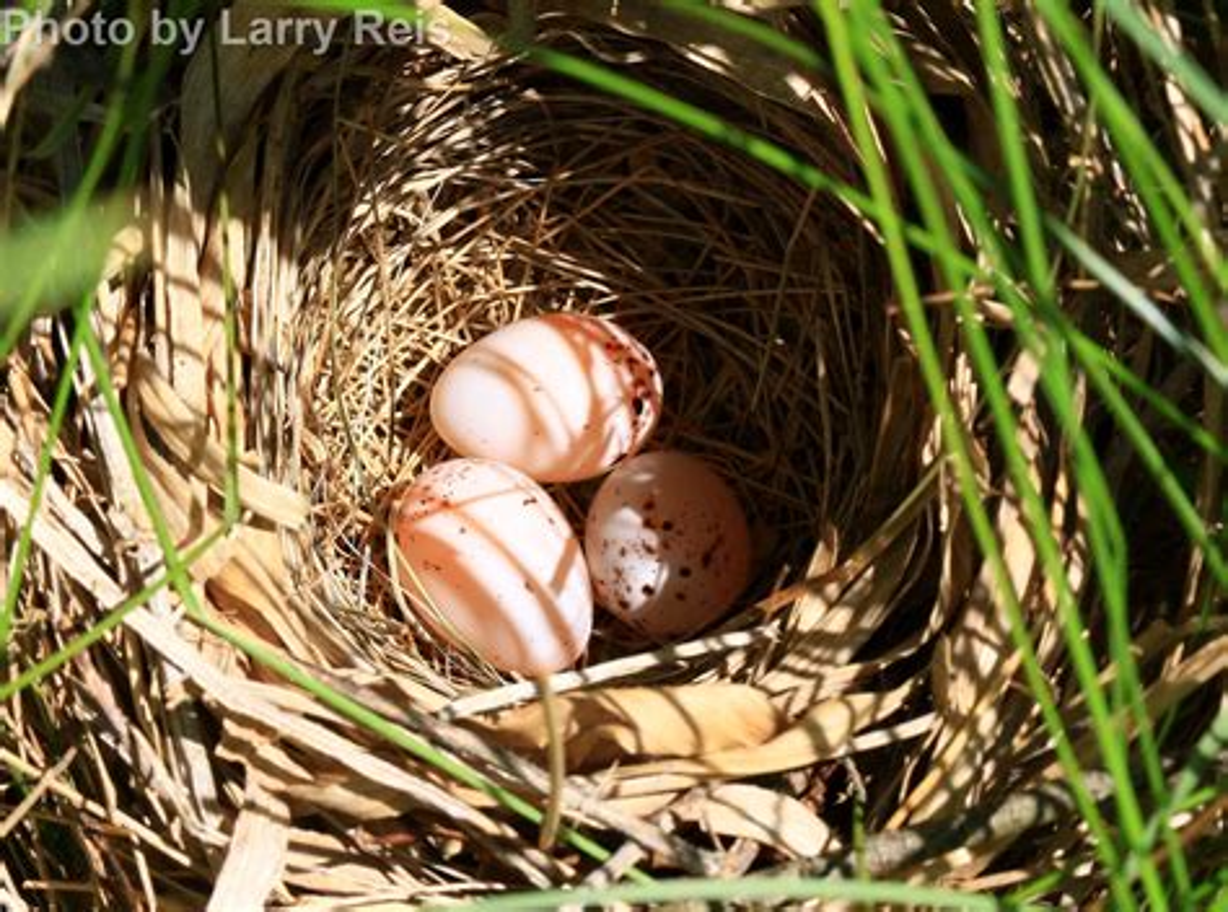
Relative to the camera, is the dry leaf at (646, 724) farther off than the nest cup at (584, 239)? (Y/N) N
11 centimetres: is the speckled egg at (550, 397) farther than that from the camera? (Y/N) Y
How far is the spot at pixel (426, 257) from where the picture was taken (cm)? Approx. 26.3 centimetres
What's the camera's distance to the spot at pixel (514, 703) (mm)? Approx. 229 millimetres
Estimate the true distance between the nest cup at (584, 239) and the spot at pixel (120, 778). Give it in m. Approx. 0.072 metres
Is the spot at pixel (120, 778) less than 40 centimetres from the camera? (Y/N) Y
